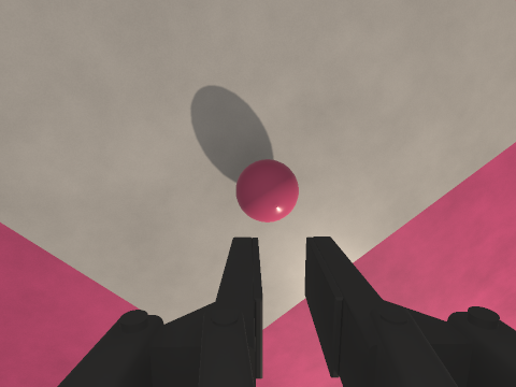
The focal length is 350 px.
1. Which vertical adjustment, up or down in the camera picture, aims the jaws straight at the point at x=48, y=274?
Options: up | down
down
2. To line the tool tip up with the point at x=187, y=102, do you move up or down in the image?
Options: down | up
up
3. Is the point at x=187, y=102 found on the right side of the jaws from the camera's view?
Options: No | Yes
No
4. In image terms, is the point at x=48, y=274 left of the end effector?
Options: No | Yes
Yes
5. If the end effector travels 70 mm straight along where it's pointed, does it stop short of the ball?
Options: No | Yes
Yes
